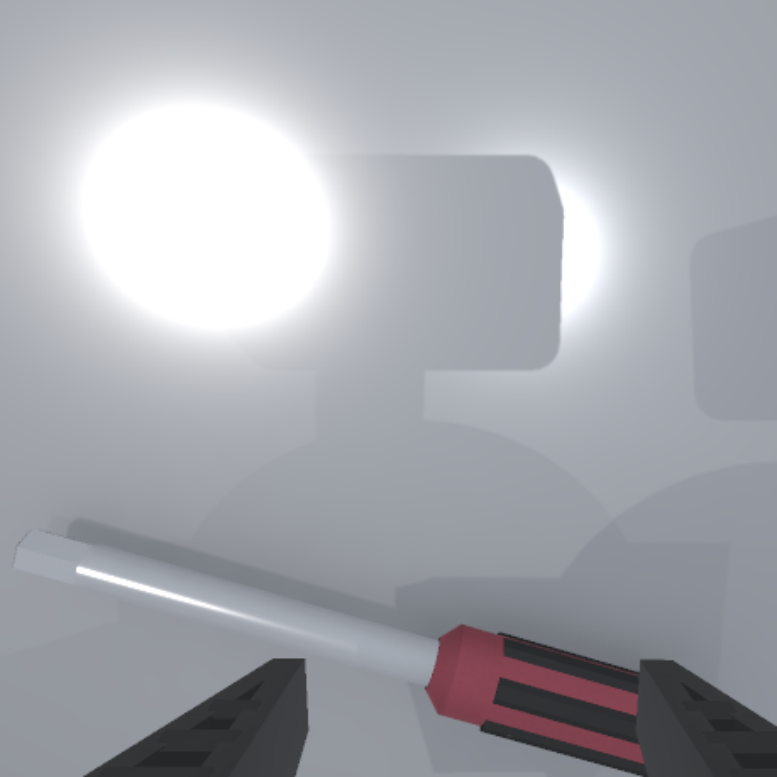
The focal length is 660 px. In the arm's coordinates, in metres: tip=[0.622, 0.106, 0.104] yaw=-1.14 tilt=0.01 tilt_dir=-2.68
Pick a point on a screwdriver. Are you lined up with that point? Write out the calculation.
Screwdriver: pixel (449, 666)
Going straight down, the gripper lands at: (473, 589)
Offset right in the picture ≈ -0.003 m
Offset up in the picture ≈ -0.007 m
Picture right, in the arm's axes = (cos(yaw), sin(yaw)) = (cos(-1.14), sin(-1.14)) = (0.418, -0.909)
Picture up, in the arm's axes = (-sin(yaw), cos(yaw)) = (0.909, 0.418)
Move = offset right · picture right + offset up · picture up = -0.003 · (0.418, -0.909) + (-0.007) · (0.909, 0.418) = (-0.008, 0.000) m
Goal = tip + move = (0.622, 0.106) + (-0.008, 0.000) = (0.614, 0.106) m
Distance to move = √((-0.008)² + 0.000²) = 0.008 m
Lined up (within 0.02 m)? 0.008 < 0.02, so yes
